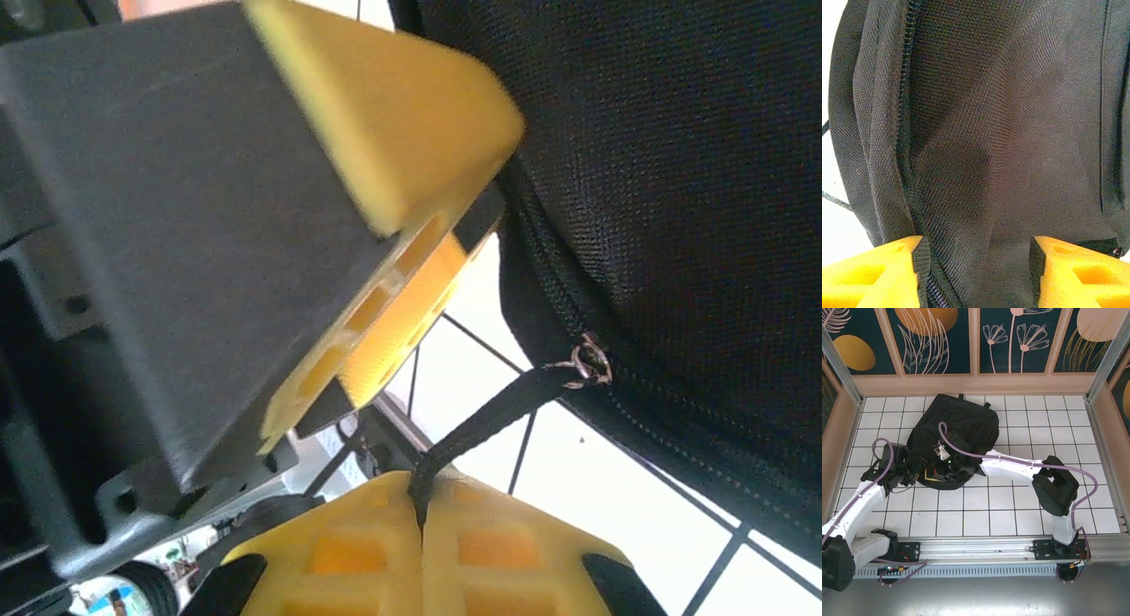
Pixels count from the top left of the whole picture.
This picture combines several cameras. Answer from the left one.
Is it pixel <428, 431> or pixel <398, 558> that's farther from the camera? Format: JSON
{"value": "pixel <428, 431>"}

Is it pixel <130, 487> or pixel <456, 255> that's farther from the camera? Format: JSON
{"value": "pixel <456, 255>"}

Is it pixel <515, 428> or pixel <724, 541> that's farther from the camera? Format: JSON
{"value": "pixel <515, 428>"}

If you stretched a string from pixel <398, 558> straight to pixel <724, 541>, how long would it be? [inches] Round it. Format: JSON
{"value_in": 7}

Please compute the straight-line distance between pixel <38, 442> and pixel <428, 431>. [inches] Round it. Format: JSON
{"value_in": 12}

Is pixel <38, 442> less than 1 inch away from where the picture was taken? Format: JSON
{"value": false}

